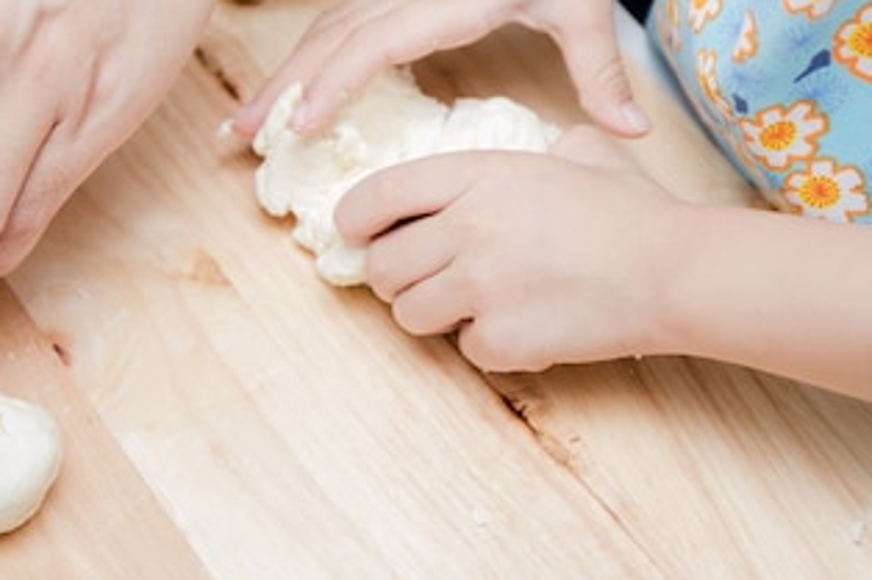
Compute the depth of the lump of dough at x=373, y=148 in camera coordinates. Roughly is fine. Answer in a sentence.
The lump of dough at x=373, y=148 sits about 83 cm away.

Tell me if point x=853, y=487 is nearer to the camera than 180 cm. Answer yes or no.
yes

distance camera point x=487, y=276
Roughly is fine. Answer in a sentence.
I'd say 77 cm.

Along the viewing direction, how far away is point x=867, y=326? Roughly is fine. Answer in a sentence.
Point x=867, y=326 sits about 74 cm away.

how far apart the lump of dough at x=373, y=148 and point x=867, y=326
Roughly is fine. Tell me briefly.
Looks like 18 cm.

Please tell me the depth of point x=76, y=534 as seen from the camera. Roughly is fine. Answer in a sentence.
The camera is 75 cm from point x=76, y=534.

